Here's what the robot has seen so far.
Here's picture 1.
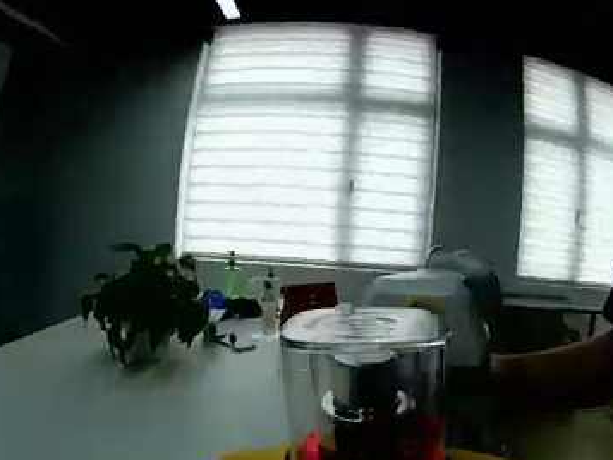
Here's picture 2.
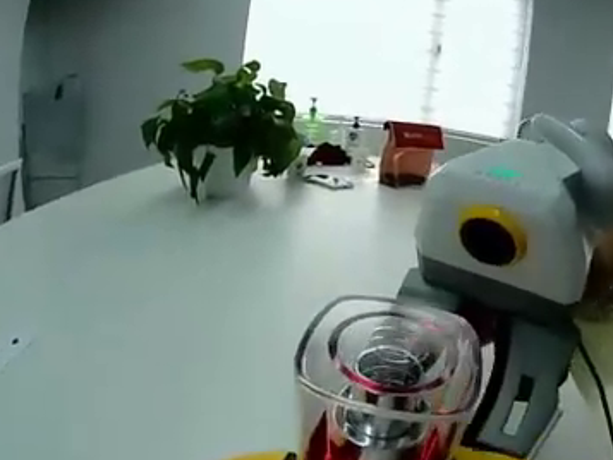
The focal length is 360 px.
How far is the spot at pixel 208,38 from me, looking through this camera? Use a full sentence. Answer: In camera coordinates, the spot at pixel 208,38 has a depth of 2.20 m.
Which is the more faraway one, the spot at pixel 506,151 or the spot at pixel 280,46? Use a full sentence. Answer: Of the spot at pixel 506,151 and the spot at pixel 280,46, the one with the larger depth is the spot at pixel 280,46.
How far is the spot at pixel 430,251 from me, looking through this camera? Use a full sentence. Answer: The depth at the spot at pixel 430,251 is 0.15 m.
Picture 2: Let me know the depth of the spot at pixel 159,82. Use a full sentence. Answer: Looking through the camera, the spot at pixel 159,82 is about 2.34 m away.
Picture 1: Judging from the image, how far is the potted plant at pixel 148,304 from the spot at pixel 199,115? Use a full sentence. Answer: The segment joining the potted plant at pixel 148,304 and the spot at pixel 199,115 has a length of 2.04 m.
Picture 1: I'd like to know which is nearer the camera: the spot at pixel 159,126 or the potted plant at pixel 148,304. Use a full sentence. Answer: Between the spot at pixel 159,126 and the potted plant at pixel 148,304, the one that comes first in depth is the potted plant at pixel 148,304.
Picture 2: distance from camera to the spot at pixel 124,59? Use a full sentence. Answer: The estimated depth of the spot at pixel 124,59 from the camera is 2.32 m.
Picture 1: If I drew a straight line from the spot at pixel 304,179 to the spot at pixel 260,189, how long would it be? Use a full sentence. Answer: As the crow flies, the spot at pixel 304,179 to the spot at pixel 260,189 is 0.32 m.
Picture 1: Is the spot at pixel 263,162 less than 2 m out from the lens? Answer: No
